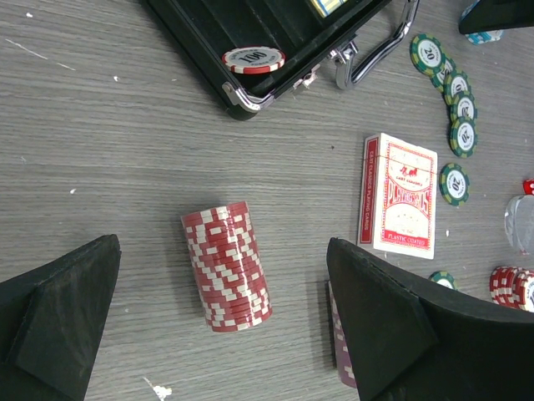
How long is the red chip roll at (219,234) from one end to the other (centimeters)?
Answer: 6.7
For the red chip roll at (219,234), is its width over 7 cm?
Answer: nope
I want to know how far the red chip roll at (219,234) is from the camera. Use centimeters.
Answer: 19.5
